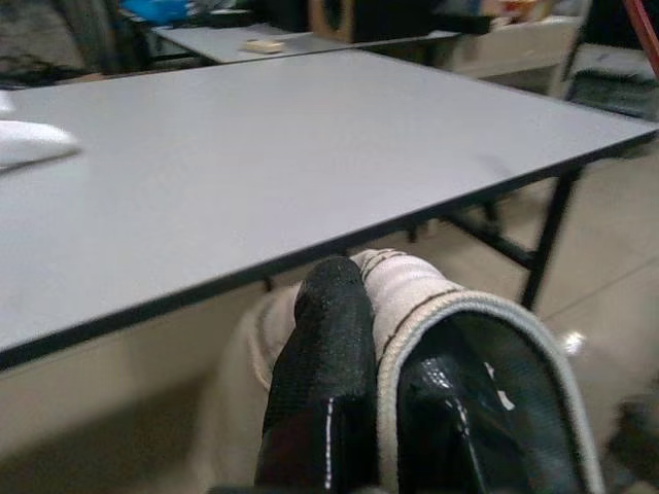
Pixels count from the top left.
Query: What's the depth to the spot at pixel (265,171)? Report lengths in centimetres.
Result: The depth is 44.0cm.
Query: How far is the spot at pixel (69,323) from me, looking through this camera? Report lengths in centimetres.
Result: Close to 25.9cm.
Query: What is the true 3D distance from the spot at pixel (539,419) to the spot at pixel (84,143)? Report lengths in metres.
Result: I get 0.586m.
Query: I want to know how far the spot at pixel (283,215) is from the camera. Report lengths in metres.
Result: It's 0.364m away.
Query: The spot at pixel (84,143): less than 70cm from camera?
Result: yes
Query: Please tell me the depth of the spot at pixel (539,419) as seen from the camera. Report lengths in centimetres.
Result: The camera is 6.7cm from the spot at pixel (539,419).
